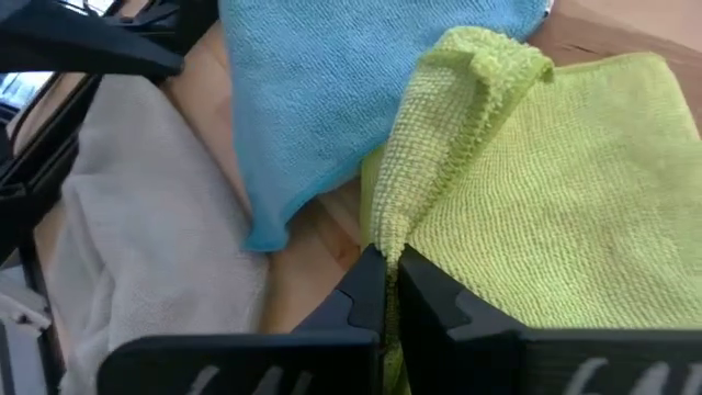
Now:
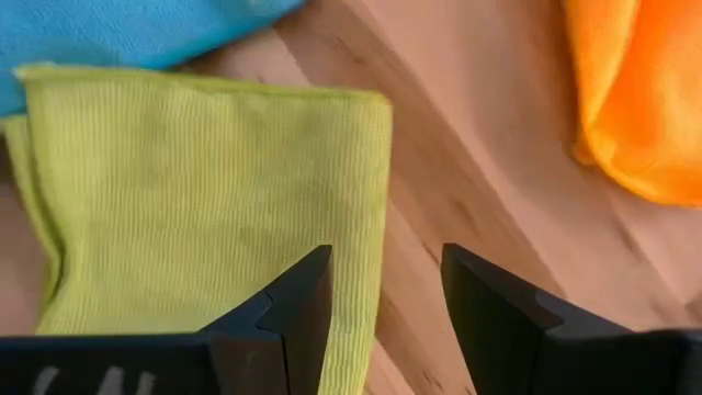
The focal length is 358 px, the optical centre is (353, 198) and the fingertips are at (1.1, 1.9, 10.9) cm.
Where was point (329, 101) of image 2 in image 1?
[602, 70]
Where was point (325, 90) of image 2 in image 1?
[596, 62]
